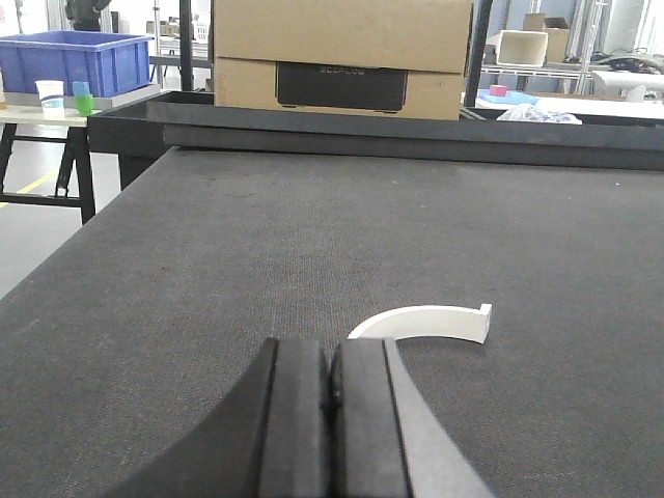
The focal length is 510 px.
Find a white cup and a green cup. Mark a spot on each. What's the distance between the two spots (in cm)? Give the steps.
White cup: pixel (49, 92), depth: about 131.2 cm
Green cup: pixel (84, 103), depth: about 130.4 cm
Offset across the image: about 9.7 cm
Depth offset = 131.2 - 130.4 = 0.8 cm
Distance = sqrt(offset across the image^2 + depth offset^2) = sqrt(9.7^2 + 0.8^2) = 9.7 cm
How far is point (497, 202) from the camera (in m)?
0.744
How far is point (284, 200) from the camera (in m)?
0.699
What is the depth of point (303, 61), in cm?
92.0
